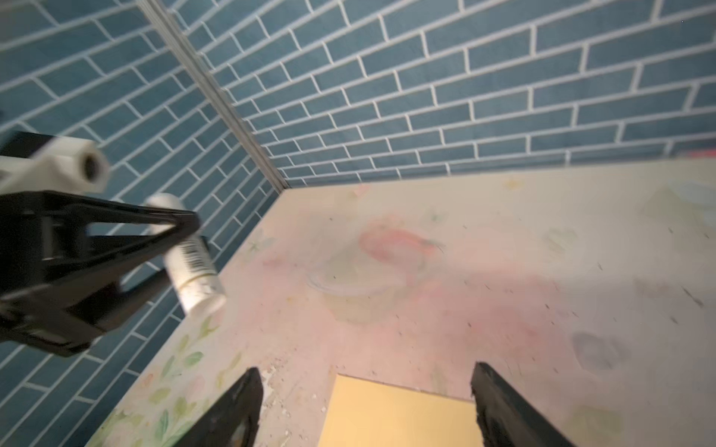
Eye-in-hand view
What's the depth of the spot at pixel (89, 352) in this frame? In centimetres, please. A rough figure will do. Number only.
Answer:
51
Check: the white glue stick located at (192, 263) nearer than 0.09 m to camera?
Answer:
no
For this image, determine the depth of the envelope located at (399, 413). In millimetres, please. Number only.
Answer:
304
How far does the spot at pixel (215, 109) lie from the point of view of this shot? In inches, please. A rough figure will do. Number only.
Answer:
28
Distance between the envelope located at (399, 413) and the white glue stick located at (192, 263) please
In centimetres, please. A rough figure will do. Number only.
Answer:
28
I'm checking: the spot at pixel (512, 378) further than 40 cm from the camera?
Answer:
no
